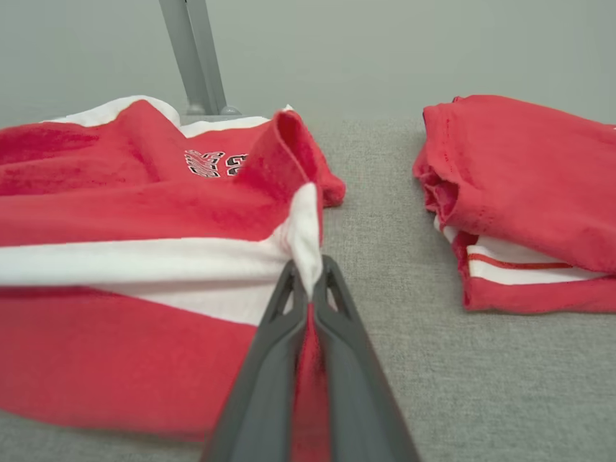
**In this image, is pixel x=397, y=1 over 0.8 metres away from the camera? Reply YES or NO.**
NO.

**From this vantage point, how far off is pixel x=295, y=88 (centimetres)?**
62.9 centimetres.

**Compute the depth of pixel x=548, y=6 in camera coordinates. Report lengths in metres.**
0.513 metres.

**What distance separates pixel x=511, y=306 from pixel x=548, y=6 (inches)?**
22.1 inches.

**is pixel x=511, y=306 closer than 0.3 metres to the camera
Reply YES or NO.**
YES.

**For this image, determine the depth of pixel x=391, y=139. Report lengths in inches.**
11.6 inches.

